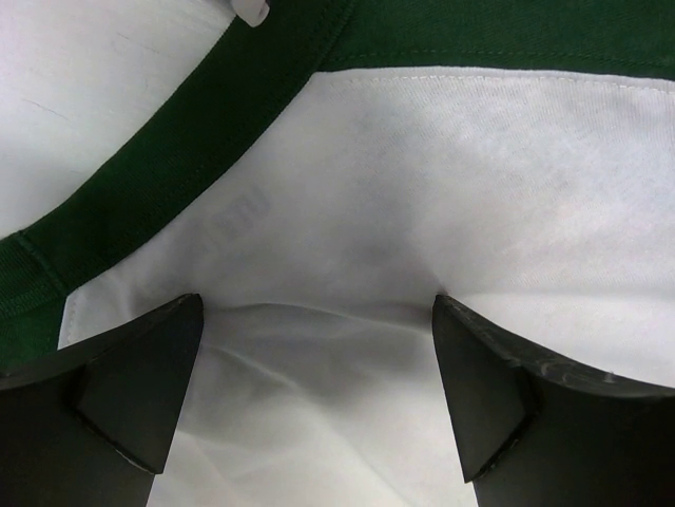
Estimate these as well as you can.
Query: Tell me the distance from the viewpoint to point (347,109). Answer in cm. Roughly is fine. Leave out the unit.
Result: 12
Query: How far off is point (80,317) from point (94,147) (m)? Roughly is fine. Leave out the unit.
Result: 0.06
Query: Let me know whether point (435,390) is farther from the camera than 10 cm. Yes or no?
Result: yes
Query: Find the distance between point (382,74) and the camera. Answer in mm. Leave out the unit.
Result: 117
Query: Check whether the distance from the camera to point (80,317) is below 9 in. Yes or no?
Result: yes
